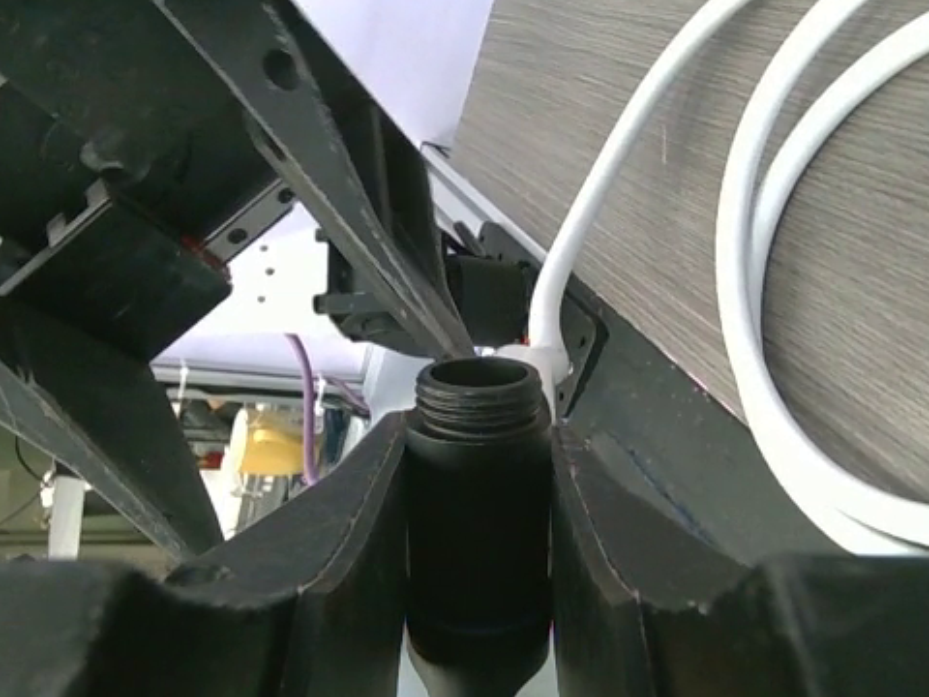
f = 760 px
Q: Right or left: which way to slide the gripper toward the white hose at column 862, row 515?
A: That's right.
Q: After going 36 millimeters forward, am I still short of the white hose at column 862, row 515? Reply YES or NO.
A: YES
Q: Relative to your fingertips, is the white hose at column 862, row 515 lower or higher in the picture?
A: The white hose at column 862, row 515 is lower in the picture.
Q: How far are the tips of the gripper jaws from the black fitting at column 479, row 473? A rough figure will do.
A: approx 0.04 meters
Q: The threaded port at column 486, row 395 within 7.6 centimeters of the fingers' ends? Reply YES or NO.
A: YES
